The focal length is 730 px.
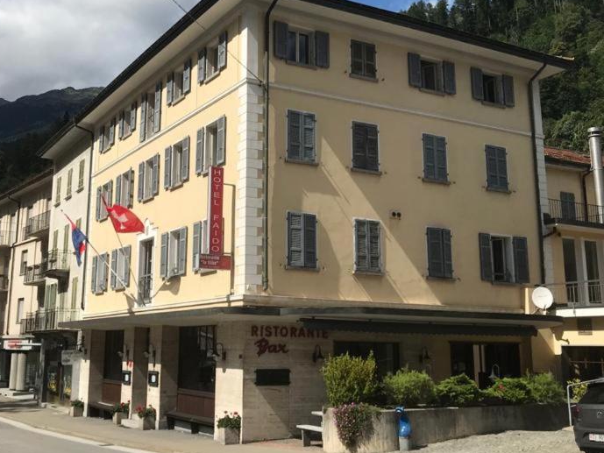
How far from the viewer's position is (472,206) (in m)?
24.4

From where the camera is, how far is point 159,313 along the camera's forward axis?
22.1m

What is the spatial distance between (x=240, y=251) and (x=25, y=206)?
3142 cm

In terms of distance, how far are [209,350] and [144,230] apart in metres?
5.42

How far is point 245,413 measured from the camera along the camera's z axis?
63.7ft

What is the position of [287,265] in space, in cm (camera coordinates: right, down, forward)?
(-42, 106, 2025)

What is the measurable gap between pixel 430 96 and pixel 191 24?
817 centimetres

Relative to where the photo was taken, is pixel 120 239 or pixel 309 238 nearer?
pixel 309 238

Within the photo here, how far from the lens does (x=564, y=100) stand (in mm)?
77334

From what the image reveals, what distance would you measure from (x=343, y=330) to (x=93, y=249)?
1523 cm

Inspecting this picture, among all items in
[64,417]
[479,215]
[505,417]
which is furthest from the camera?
[64,417]

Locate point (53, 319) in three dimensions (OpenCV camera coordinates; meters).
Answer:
(-12.41, 4.64, 35.79)

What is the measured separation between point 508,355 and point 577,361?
87.0 inches

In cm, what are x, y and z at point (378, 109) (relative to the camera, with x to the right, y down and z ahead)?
(238, -366, 2288)

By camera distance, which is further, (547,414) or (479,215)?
(479,215)

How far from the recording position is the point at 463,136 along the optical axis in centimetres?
2472

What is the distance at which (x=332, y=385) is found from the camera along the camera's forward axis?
58.4 feet

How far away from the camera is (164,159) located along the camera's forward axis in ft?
83.2

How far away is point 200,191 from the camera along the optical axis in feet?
74.1

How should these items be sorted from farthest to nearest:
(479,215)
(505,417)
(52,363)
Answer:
(52,363), (479,215), (505,417)

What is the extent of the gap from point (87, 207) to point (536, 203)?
63.4 ft

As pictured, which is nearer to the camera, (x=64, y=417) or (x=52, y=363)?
(x=64, y=417)

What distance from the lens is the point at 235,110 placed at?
68.9 ft
